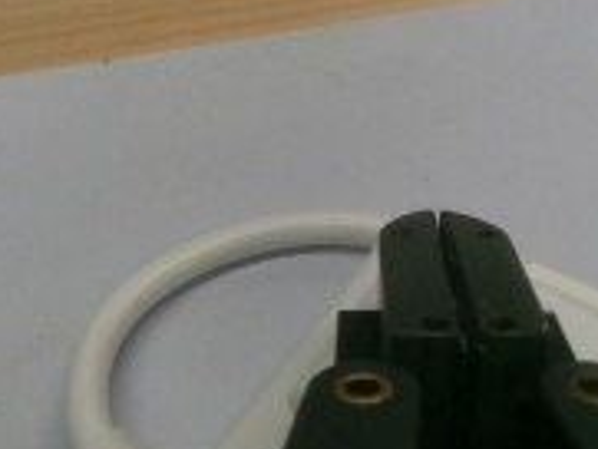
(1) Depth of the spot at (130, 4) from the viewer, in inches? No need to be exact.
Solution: roughly 9 inches
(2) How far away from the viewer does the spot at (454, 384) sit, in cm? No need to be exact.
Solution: roughly 8 centimeters
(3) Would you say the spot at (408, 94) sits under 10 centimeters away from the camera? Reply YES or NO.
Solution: NO
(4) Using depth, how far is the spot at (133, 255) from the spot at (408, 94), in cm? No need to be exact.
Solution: roughly 8 centimeters
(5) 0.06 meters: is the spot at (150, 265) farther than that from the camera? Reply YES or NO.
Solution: YES
